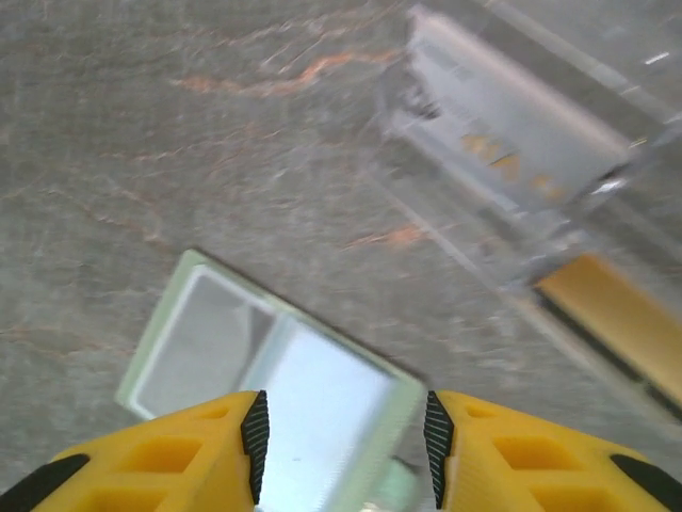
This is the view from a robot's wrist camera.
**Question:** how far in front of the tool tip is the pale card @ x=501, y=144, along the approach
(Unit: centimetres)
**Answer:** Roughly 9.6 centimetres ahead of the tips.

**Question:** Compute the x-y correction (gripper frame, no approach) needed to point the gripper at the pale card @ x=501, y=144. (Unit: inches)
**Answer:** Move 2.4 inches right and 1.6 inches up.

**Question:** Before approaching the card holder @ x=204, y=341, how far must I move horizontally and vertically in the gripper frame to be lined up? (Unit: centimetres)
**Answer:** Move 8.1 centimetres left and 7.8 centimetres down.

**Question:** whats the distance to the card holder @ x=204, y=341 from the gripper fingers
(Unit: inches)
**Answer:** 6.6 inches in a straight line.

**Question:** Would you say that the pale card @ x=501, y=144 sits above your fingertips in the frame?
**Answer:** Yes.

